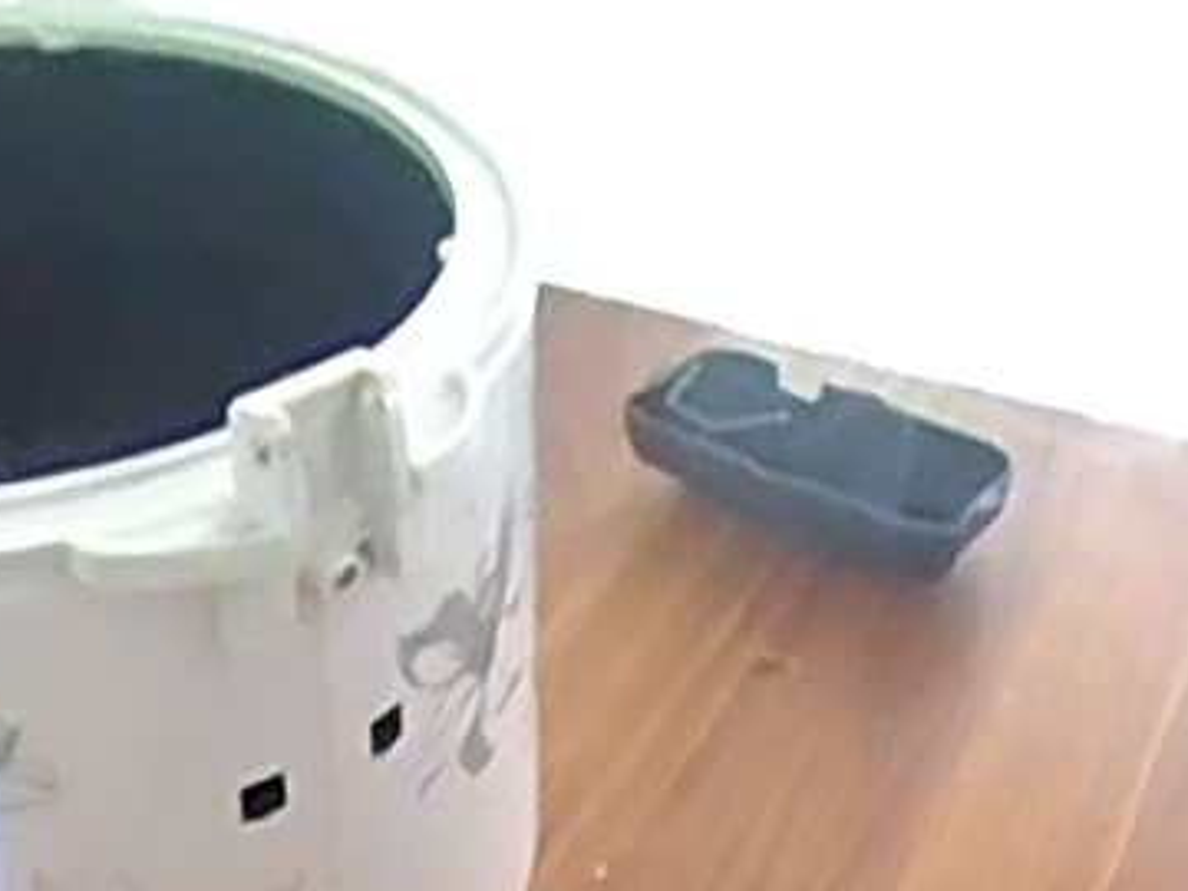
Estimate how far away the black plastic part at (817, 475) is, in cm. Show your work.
Opposite edges: (627, 397), (990, 526)
Physical span ≈ 11.2 cm
Apparent span = sqrt((990 - 627)^2 + (526 - 397)^2) = 385 px
Focal length ≈ 2220 px
Depth = focal length * physical span / apparent span = 2220 * 11.2 / 385 = 64.6 cm
